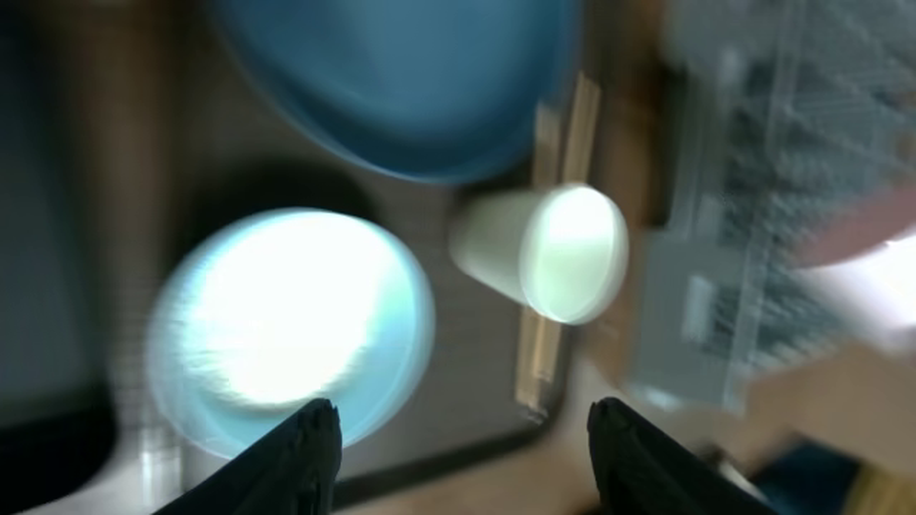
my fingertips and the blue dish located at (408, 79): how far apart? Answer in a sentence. The blue dish located at (408, 79) is 23.1 cm away.
